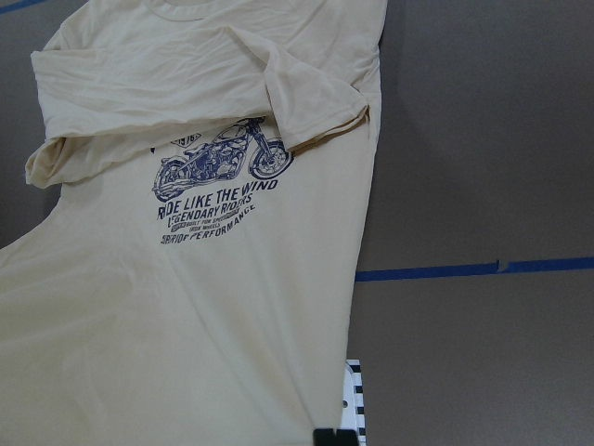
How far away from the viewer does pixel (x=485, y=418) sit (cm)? 38.8 centimeters
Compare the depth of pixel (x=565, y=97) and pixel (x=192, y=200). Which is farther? pixel (x=192, y=200)
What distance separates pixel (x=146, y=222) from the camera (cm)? 49.0 centimeters
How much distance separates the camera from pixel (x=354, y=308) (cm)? 42.8 centimeters
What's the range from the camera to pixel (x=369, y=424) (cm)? 41.5 centimeters
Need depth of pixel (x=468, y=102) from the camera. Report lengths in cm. 41.6 centimeters
